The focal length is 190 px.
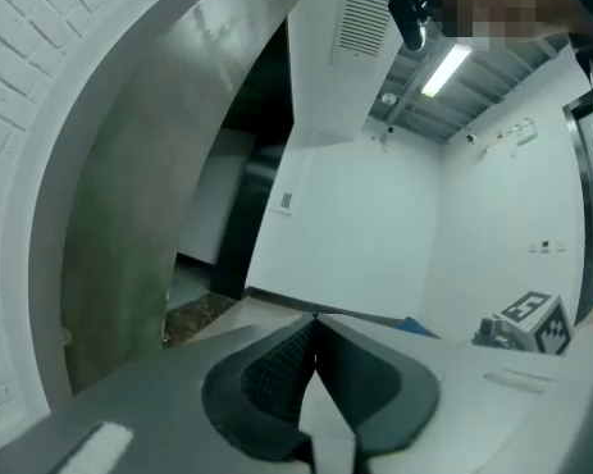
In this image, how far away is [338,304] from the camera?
2.552 m

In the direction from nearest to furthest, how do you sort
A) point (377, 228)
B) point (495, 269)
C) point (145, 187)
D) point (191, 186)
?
point (145, 187) < point (191, 186) < point (495, 269) < point (377, 228)

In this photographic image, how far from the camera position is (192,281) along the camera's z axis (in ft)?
8.124

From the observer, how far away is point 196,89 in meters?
0.427

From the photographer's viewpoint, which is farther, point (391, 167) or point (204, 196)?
point (204, 196)

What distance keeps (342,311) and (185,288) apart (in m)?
2.025

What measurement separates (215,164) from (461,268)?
4.052 meters

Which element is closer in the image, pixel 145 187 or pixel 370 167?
pixel 145 187

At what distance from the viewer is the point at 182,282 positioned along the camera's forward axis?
2.307m

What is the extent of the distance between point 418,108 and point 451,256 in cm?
217.5

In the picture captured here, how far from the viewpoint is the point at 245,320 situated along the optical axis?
185.7cm

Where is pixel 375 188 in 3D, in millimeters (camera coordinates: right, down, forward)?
(1142, -693, 2589)

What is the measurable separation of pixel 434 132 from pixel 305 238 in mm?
2733

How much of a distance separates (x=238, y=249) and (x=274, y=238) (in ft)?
1.621

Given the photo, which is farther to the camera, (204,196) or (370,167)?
(204,196)

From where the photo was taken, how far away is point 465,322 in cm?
157.1

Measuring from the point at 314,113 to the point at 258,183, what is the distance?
47.22 inches

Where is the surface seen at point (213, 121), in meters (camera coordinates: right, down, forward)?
(-0.286, -0.381, 0.564)

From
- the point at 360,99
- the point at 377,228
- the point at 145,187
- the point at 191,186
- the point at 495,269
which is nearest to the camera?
the point at 145,187

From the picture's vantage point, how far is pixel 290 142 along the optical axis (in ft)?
8.744

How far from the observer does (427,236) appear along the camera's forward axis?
8.275 feet

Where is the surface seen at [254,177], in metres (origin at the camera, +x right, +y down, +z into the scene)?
(-0.565, -0.778, 2.464)

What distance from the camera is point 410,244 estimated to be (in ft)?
8.302
